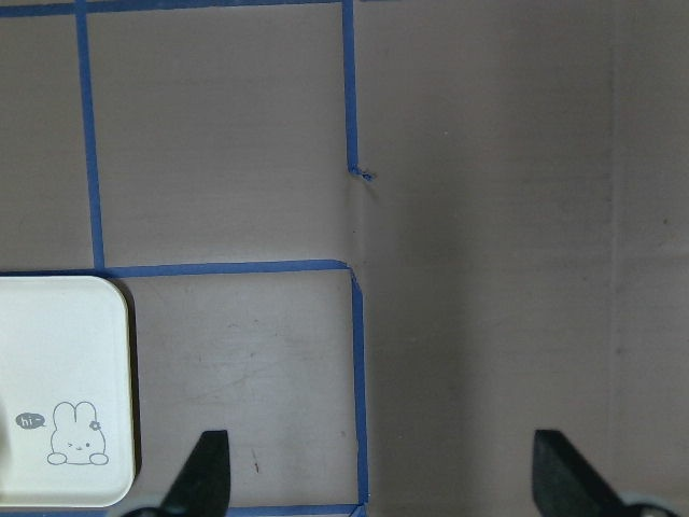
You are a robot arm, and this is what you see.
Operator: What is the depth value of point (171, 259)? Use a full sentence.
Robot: As far as I can tell, point (171, 259) is 0.467m from the camera.
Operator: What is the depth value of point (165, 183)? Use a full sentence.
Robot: Point (165, 183) sits 0.461m from the camera.
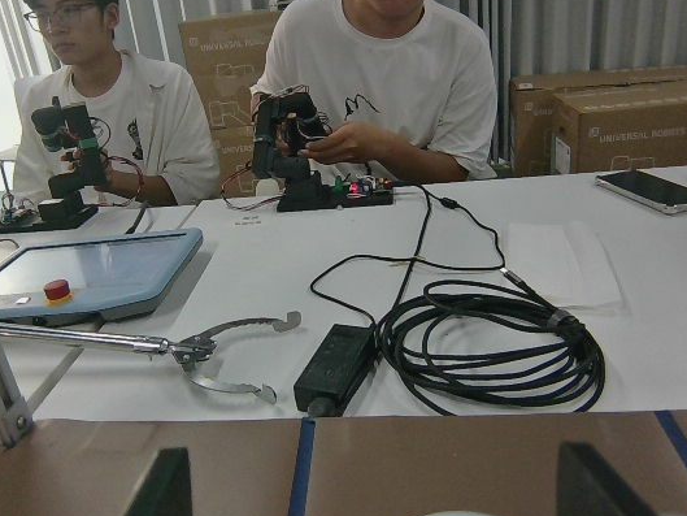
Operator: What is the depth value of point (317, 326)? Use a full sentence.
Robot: As far as I can tell, point (317, 326) is 0.689m from the camera.
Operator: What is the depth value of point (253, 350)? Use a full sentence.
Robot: Point (253, 350) sits 0.655m from the camera.
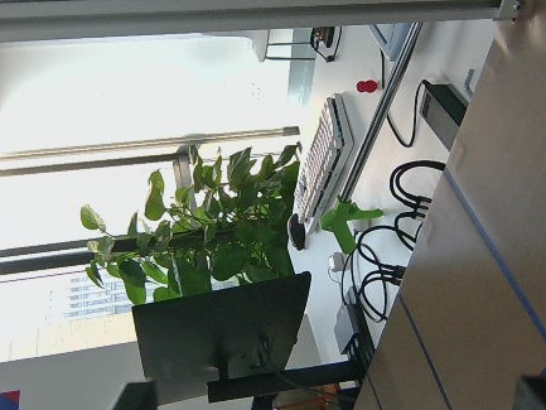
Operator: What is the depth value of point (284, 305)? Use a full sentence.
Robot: As far as I can tell, point (284, 305) is 1.108m from the camera.
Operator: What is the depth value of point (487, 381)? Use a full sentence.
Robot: Point (487, 381) sits 0.628m from the camera.
